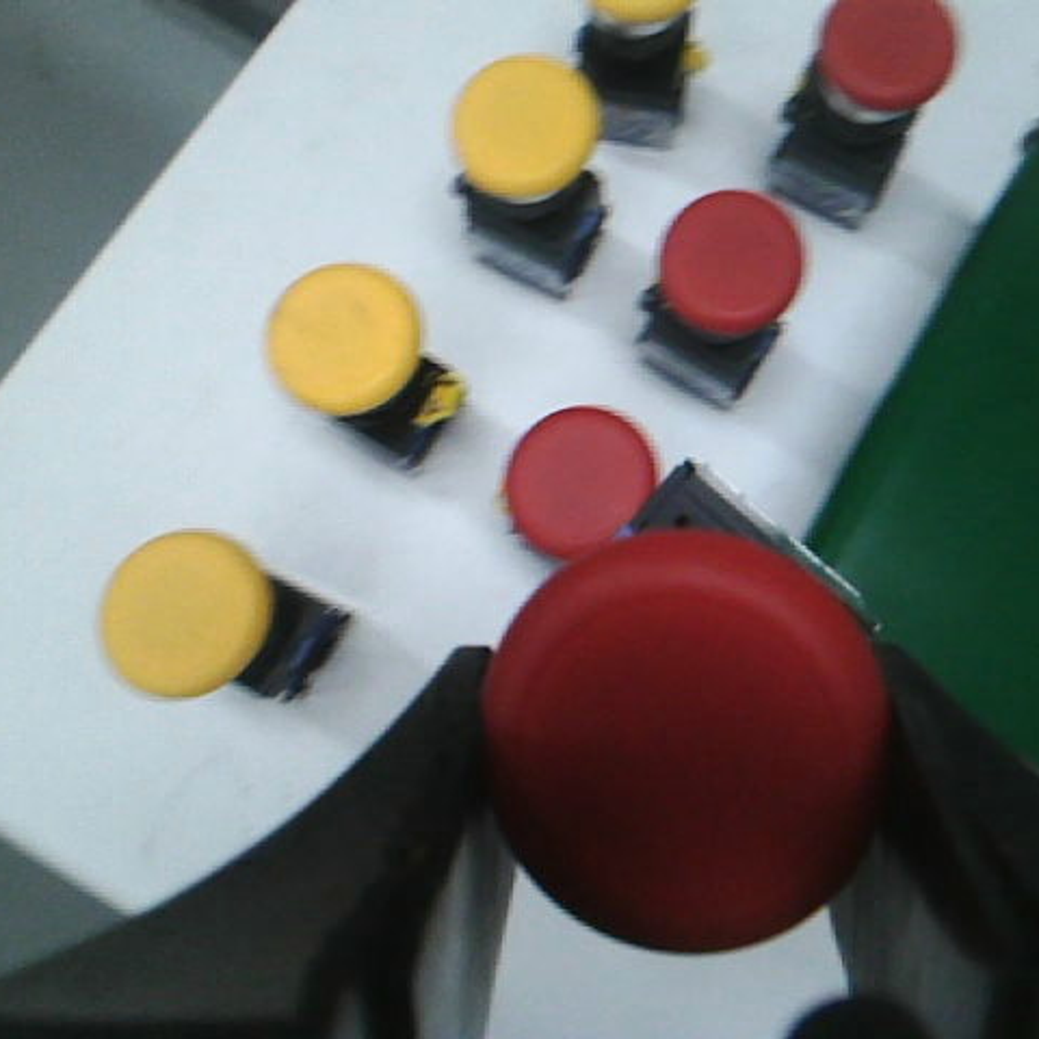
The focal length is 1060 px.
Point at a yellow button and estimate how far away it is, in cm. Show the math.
Pixel: (187, 600)
Endpoints: (128, 557), (242, 670)
Size in pixels = sqrt((242 - 128)**2 + (670 - 557)**2) = 161 px
Physical size ~ 3.7 cm
Depth = focal length * physical size / size in pixels = 1060 * 3.7 / 161 = 24.4 cm
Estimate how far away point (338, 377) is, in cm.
25.9
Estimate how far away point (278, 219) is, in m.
0.34
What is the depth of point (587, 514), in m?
0.25
